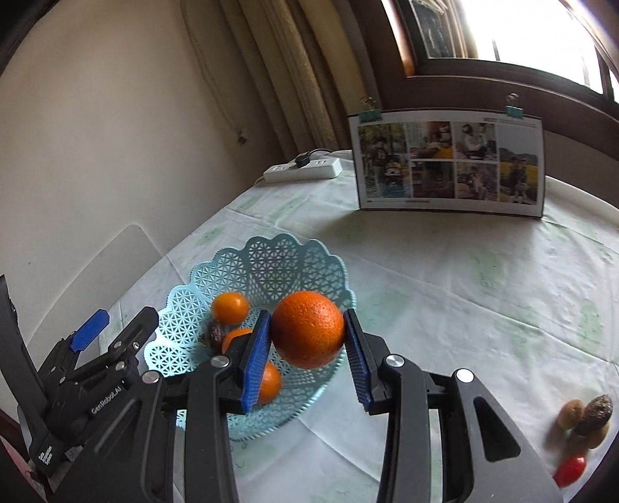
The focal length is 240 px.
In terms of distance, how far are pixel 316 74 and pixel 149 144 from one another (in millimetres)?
566

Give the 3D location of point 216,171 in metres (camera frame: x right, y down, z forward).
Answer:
(-0.323, -0.295, 0.762)

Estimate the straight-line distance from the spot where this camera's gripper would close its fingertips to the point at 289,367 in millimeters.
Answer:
96

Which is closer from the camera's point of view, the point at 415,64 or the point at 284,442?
the point at 284,442

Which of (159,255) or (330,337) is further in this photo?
(159,255)

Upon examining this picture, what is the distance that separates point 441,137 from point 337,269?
0.231 meters

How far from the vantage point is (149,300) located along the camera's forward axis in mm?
353

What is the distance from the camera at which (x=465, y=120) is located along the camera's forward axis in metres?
0.221

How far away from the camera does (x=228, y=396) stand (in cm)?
6.4

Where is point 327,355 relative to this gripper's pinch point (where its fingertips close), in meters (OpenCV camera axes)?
(0.008, 0.012, -0.021)

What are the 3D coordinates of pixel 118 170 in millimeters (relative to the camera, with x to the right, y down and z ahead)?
(-580, -260, 522)

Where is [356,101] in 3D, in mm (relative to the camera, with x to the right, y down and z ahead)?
(155, -482, 625)

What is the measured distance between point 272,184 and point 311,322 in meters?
0.488

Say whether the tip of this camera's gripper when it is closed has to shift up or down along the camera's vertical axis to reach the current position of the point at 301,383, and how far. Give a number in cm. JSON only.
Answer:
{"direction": "down", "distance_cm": 6.7}

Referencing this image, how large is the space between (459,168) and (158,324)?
14.74 inches

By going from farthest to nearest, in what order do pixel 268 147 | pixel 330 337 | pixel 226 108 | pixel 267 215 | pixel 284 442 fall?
pixel 268 147 → pixel 226 108 → pixel 267 215 → pixel 284 442 → pixel 330 337

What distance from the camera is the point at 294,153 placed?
2.796ft

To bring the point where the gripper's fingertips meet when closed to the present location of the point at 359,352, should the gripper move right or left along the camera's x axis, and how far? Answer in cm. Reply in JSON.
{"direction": "right", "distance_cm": 1.9}

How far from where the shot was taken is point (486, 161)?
232 mm

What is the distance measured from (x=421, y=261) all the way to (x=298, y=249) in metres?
0.138

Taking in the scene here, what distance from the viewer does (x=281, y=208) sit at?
0.432 m

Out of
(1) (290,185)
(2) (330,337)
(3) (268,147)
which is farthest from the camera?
(3) (268,147)

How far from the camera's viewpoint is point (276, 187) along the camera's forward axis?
52.1 centimetres

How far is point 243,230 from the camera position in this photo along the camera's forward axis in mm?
419

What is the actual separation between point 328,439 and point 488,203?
0.334m

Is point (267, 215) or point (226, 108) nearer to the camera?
point (267, 215)

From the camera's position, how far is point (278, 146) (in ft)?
2.862
